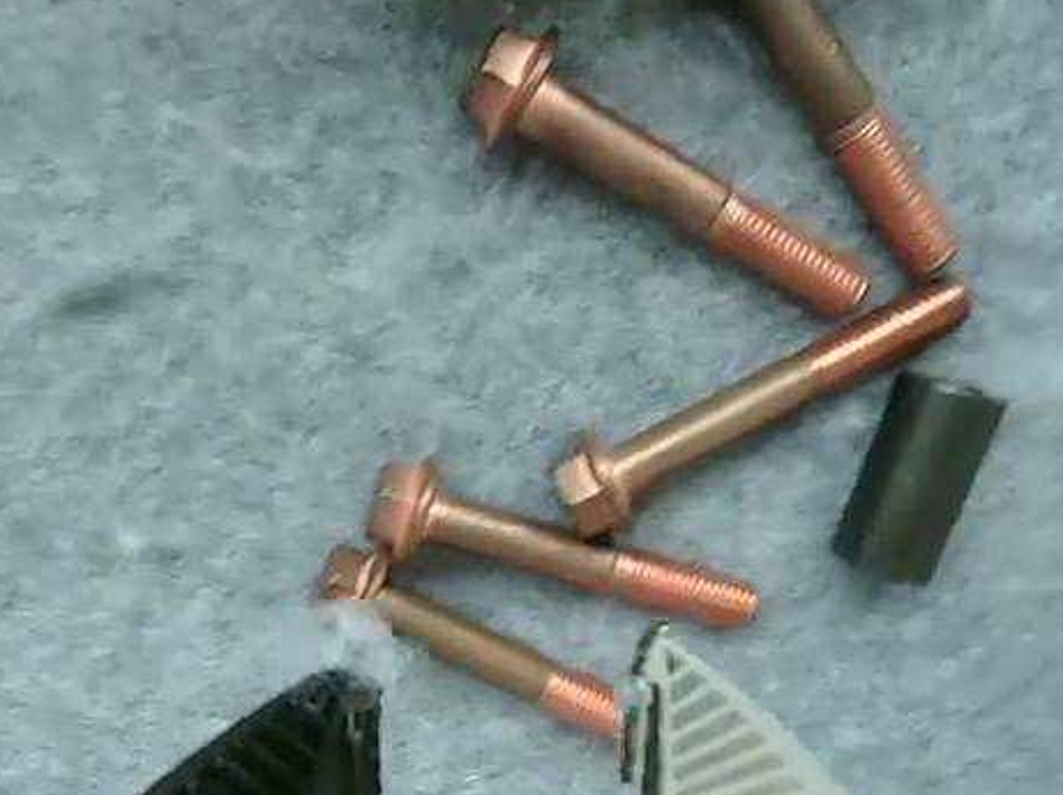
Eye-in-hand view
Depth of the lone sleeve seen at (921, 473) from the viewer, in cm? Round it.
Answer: 18 centimeters
